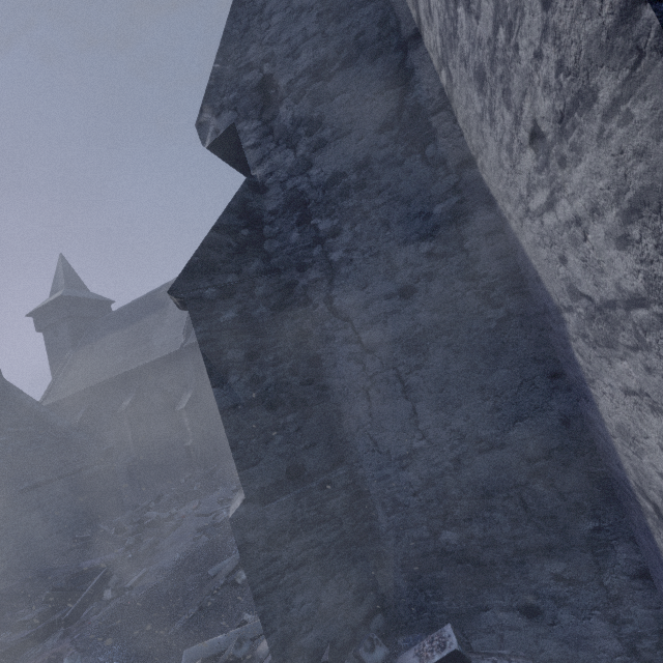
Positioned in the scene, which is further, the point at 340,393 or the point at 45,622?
the point at 45,622

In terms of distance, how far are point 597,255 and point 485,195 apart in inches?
74.9

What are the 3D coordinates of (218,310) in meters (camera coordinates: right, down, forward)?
(-1.32, -0.25, 3.85)

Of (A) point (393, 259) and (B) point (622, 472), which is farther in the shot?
(A) point (393, 259)

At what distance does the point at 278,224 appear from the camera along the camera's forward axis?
4168 millimetres

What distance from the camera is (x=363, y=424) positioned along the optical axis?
12.5 ft

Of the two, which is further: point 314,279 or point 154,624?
point 154,624

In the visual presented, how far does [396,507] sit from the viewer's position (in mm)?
3693

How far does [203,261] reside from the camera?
388 centimetres

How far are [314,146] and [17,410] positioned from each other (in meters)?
19.7

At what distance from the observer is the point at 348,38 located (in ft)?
12.7

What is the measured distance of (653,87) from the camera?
3.39 ft

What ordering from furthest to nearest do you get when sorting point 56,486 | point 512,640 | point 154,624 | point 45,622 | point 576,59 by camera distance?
point 56,486 → point 45,622 → point 154,624 → point 512,640 → point 576,59

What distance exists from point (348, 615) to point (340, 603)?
0.16 m

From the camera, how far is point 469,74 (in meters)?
2.56

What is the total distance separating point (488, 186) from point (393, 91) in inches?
62.1

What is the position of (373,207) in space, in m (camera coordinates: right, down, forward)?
(0.48, -1.41, 3.77)

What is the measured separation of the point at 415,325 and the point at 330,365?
1087mm

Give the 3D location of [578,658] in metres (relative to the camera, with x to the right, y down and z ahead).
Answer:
(2.31, 3.05, 3.10)

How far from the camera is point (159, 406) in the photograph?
19453 millimetres

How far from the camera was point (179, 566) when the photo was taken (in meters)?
7.57

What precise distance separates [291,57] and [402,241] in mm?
2759

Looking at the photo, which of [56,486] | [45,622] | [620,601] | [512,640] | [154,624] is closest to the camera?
[620,601]
